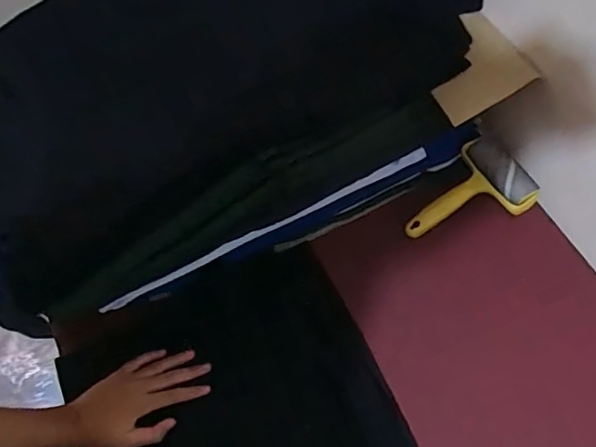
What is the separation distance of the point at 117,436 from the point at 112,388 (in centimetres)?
5.0

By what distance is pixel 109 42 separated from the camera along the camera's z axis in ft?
2.254

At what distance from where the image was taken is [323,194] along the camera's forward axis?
66.0 cm

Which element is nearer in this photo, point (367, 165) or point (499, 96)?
point (499, 96)

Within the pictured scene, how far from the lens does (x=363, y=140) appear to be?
0.625 m

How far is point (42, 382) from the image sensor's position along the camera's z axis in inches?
34.64

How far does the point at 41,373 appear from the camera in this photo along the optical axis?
88.0 centimetres

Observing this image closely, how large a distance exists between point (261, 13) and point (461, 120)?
1.005 feet

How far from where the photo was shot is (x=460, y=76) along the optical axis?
603mm

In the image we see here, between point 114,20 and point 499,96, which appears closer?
point 499,96

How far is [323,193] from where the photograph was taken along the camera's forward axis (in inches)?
25.95

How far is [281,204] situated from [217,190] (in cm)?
8.4

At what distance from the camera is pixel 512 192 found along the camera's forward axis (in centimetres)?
69.7

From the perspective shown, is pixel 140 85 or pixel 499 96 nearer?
pixel 499 96

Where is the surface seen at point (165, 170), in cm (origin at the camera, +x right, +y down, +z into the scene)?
(-14.2, -5.8, 58.1)

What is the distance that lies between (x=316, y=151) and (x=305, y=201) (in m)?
0.078

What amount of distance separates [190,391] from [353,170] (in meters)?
0.325

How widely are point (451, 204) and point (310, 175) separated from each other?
0.204m

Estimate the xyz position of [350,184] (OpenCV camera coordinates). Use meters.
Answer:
(0.067, -0.050, 0.674)

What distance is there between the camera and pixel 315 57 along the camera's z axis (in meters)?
0.691

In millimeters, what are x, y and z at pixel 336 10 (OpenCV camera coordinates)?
(52, -283, 699)
